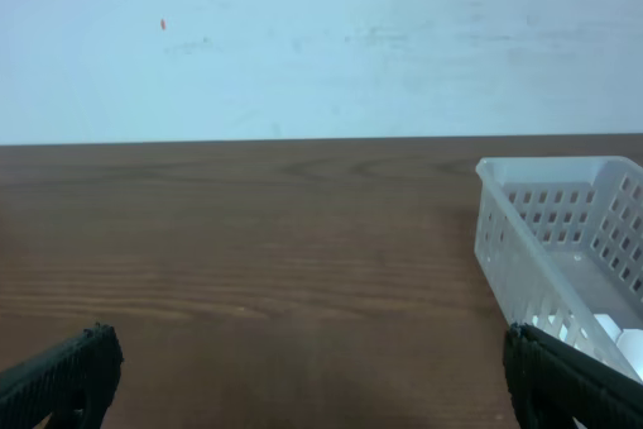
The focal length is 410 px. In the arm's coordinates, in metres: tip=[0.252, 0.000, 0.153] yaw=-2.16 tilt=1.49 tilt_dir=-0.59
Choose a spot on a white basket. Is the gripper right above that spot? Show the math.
White basket: pixel (557, 220)
Spot straight below the gripper: below the image
Gap right in the image ≈ 0.219 m
Gap up in the image ≈ 0.237 m
Image right, in the arm's axes = (cos(yaw), sin(yaw)) = (cos(-2.16), sin(-2.16)) = (-0.556, -0.831)
Image up, in the arm's axes = (-sin(yaw), cos(yaw)) = (0.831, -0.556)
Move = gap right × image right + gap up × image up = 0.219 × (-0.556, -0.831) + 0.237 × (0.831, -0.556) = (0.075, -0.314) m
New position = tip + move = (0.252, 0.000) + (0.075, -0.314) = (0.327, -0.314) m
Length of the move = √(0.075² + (-0.314)²) = 0.323 m
Lined up (within 0.02 m)? 0.323 ≥ 0.02, so no
